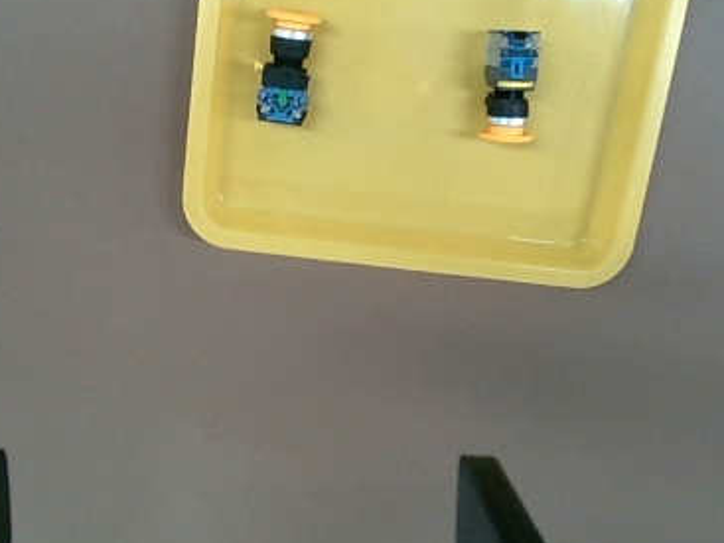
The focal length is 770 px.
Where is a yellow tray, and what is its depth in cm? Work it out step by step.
Position in the image: (389, 180)
Edges: (195, 52), (663, 107)
Span in the image = sqrt((663 - 195)^2 + (107 - 52)^2) = 471 px
Physical span: about 33.1 cm
Depth = focal length * physical span / span in the image = 770 * 33.1 / 471 = 54.1 cm
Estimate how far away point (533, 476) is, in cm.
62.6
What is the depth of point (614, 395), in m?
0.610
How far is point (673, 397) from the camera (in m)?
0.610
